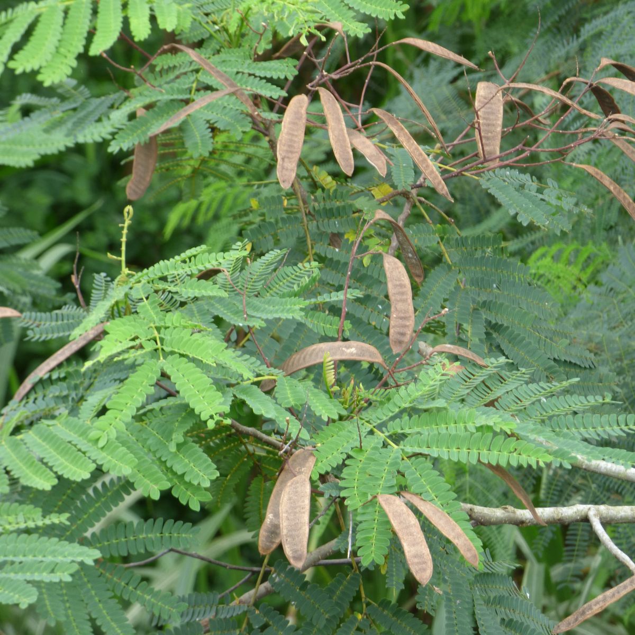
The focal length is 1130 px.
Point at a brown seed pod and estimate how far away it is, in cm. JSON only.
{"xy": [273, 506], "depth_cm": 96.1}
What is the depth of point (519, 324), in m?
1.225
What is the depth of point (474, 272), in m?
1.258
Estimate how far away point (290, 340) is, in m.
1.189
